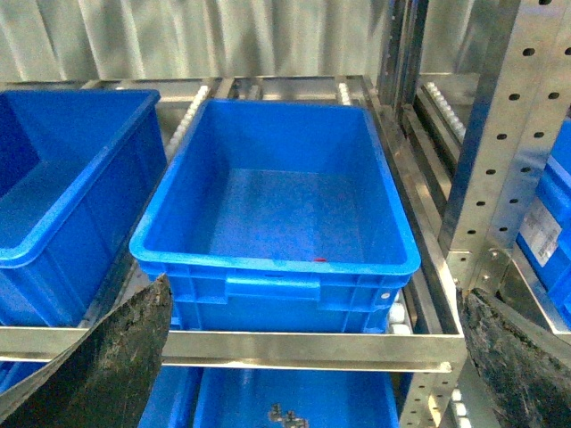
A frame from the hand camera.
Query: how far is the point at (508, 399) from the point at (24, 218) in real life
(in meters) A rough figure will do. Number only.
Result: 0.81
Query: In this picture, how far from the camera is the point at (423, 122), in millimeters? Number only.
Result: 1032
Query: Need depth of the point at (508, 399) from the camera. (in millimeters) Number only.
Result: 81
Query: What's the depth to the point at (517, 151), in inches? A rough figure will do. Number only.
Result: 18
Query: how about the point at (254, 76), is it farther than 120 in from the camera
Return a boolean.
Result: False
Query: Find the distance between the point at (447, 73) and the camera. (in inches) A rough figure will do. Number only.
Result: 46
